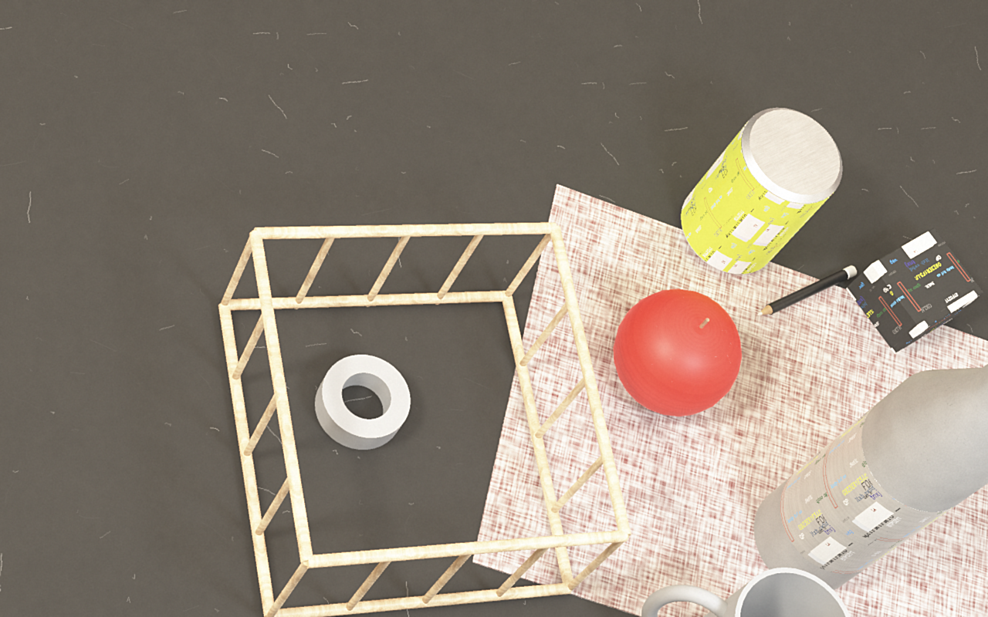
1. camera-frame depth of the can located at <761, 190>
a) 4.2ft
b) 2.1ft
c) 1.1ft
a) 4.2ft
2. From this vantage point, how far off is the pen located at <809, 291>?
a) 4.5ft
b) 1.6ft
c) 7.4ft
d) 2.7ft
a) 4.5ft
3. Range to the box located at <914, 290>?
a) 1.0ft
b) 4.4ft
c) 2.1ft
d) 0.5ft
b) 4.4ft
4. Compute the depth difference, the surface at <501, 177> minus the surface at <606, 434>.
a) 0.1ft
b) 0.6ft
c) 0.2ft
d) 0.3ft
b) 0.6ft
